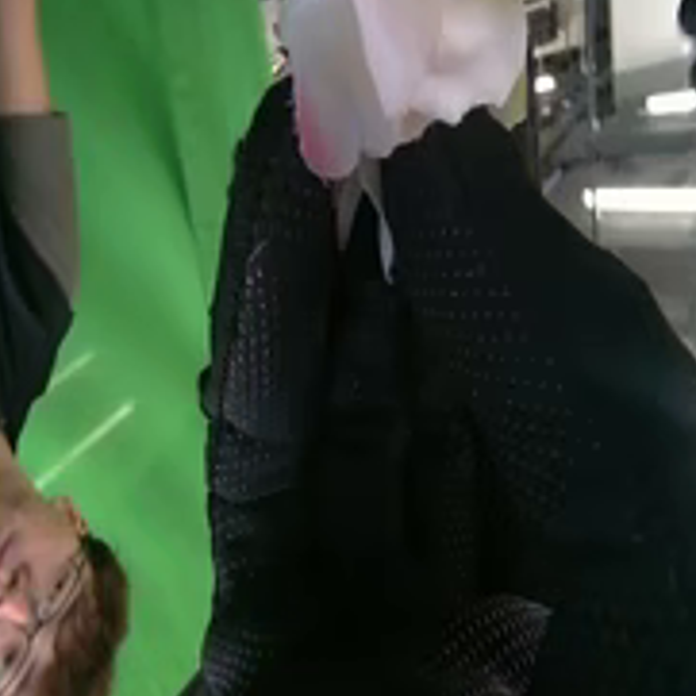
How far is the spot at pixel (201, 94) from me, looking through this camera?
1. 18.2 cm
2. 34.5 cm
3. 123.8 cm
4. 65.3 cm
3.
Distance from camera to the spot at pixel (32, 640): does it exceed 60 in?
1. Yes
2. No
2.
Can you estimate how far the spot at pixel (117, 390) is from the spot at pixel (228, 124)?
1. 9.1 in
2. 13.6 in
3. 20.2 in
3.
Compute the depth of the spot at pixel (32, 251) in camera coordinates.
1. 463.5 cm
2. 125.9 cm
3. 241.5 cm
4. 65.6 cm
4.
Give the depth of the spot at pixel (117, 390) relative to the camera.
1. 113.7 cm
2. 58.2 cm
1.
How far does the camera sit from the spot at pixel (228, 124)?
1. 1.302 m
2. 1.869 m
1.
